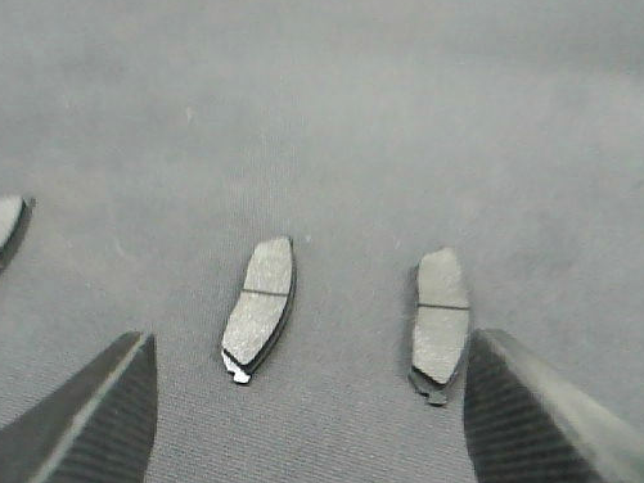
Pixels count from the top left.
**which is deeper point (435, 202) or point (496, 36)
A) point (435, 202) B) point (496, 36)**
B

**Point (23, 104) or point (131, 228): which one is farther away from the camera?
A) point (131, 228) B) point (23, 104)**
B

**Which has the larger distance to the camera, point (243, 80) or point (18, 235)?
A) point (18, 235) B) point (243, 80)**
B

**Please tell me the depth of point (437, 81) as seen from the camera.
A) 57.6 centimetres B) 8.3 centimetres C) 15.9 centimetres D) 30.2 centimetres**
A

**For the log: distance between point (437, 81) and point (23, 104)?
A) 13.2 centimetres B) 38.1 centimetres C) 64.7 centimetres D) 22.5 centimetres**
B

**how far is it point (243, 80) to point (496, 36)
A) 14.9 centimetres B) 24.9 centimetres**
B

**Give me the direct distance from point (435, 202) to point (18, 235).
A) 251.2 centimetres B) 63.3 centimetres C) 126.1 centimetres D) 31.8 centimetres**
D

